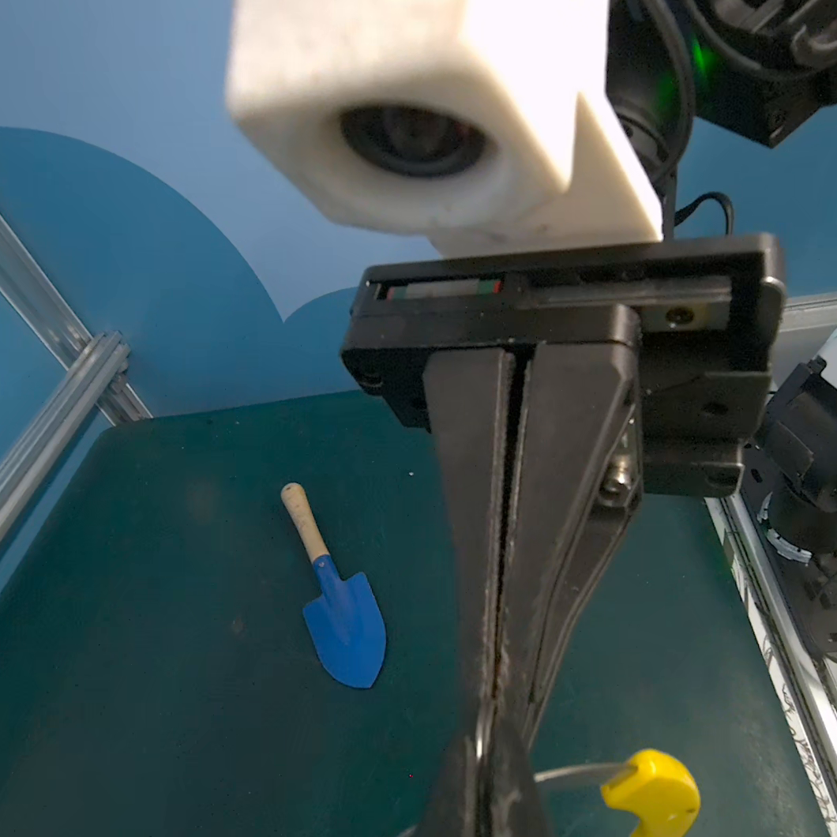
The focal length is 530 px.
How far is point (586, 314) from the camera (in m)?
0.12
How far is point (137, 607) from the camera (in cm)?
50.4
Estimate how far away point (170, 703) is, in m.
0.44
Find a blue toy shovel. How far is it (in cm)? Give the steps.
Position in the image: (341, 624)
Edges: (296, 483), (368, 688)
Span in the image = √((368 - 296)² + (688 - 483)²) = 217 px
Real span ≈ 19.9 cm
Depth = focal length × real span / span in the image = 530 × 19.9 / 217 = 48.6 cm
